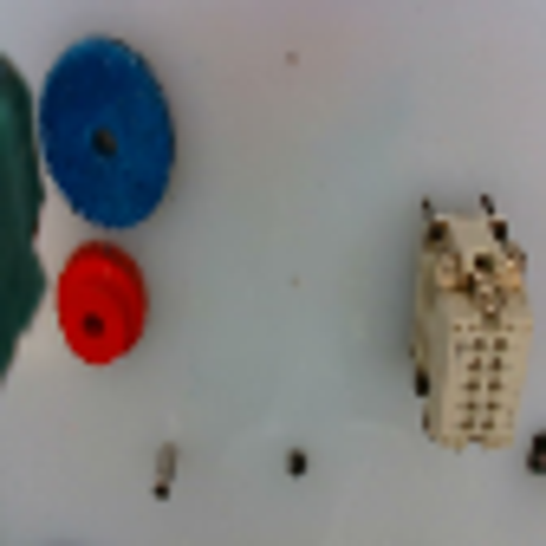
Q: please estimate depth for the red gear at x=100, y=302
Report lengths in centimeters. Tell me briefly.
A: From the viewpoint of this photo, the red gear at x=100, y=302 is 30.9 cm away.
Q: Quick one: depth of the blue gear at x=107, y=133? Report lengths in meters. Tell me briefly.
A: From the lens, the blue gear at x=107, y=133 is about 0.281 m away.
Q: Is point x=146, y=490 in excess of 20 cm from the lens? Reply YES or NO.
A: YES
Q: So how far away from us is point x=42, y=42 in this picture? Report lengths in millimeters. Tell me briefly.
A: From where the picture was taken, point x=42, y=42 is about 279 mm away.
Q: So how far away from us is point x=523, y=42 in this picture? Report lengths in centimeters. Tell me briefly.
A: The z-distance from the camera to point x=523, y=42 is 24.5 cm.
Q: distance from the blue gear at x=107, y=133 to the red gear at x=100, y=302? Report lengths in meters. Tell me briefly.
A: Straight-line distance, the blue gear at x=107, y=133 to the red gear at x=100, y=302: 0.109 m.
